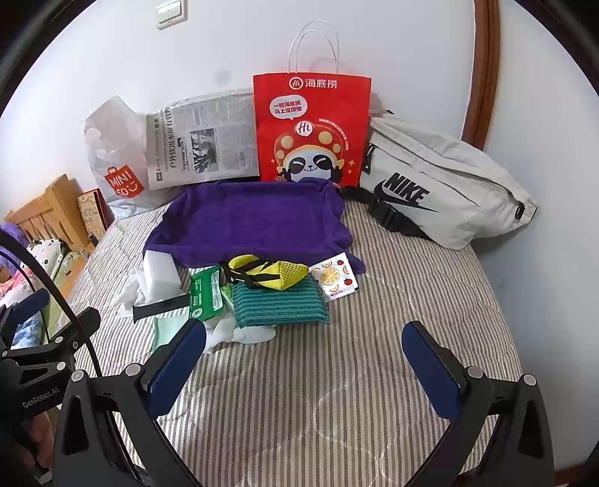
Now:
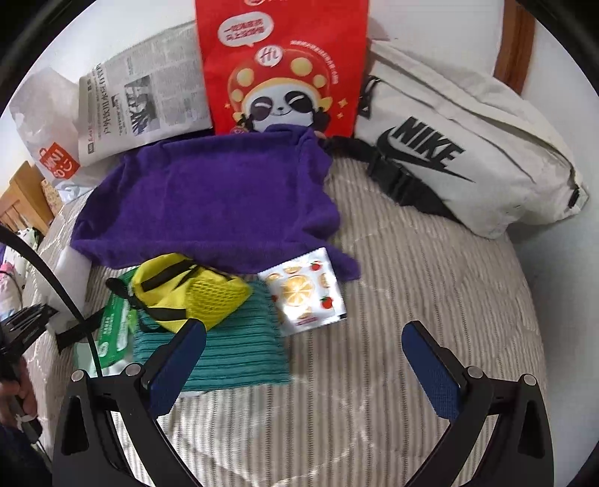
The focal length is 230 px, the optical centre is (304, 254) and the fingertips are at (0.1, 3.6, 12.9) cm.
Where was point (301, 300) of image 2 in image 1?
[333, 281]
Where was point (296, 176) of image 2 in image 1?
[322, 212]
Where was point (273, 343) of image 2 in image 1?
[320, 299]
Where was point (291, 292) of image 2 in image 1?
[327, 277]
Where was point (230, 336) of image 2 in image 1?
[296, 294]
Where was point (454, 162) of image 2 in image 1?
[423, 200]
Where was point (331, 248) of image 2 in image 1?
[348, 253]
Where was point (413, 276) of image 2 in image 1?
[398, 272]
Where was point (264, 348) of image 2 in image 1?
[316, 300]
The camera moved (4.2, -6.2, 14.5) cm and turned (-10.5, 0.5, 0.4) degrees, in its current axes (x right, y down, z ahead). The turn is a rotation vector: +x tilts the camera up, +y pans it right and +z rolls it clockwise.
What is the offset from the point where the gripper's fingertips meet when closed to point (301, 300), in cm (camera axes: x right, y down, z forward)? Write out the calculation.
In image 1: (333, 281)
Lens distortion: small
Without the rotation = (333, 281) rotated by (10.5, -0.5, -0.4) degrees = (331, 239)
Parallax in y = 239 - 300 = -61 px
Pixels from centre = 239 - 254 = -15 px
Depth = (focal length * move down - pixels from centre * move ahead) / parallax = (230 * (-6.2) - (-15) * 14.5) / (-61) = (-1426 - (-217.5)) / (-61) = -1208.5 / (-61) = 19.8 cm
Right of the camera = (x - centre x) * depth / focal length = (301 - 304) * 19.8 / 230 = -0.3 cm
Down from the camera = (y - centre y) * depth / focal length = (300 - 254) * 19.8 / 230 = 4.0 cm
Offset = (right, down, depth) - fingertips = (-0.3, 4.0, 19.8) - (0.1, 3.6, 12.9) = (-0.4, 0.4, 6.9) cm
Would the fingertips close on that exact spot? no
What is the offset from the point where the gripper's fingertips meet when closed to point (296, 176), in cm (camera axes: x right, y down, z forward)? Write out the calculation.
In image 1: (322, 212)
Lens distortion: too large to triangulate
Depth by eye: about 28.2 cm
Right of the camera: about -1.0 cm
Down from the camera: about -10.0 cm
Offset = (right, down, depth) - fingertips = (-1.0, -10.0, 28.2) - (0.1, 3.6, 12.9) = (-1.1, -13.6, 15.3) cm
Would the fingertips close on that exact spot? no
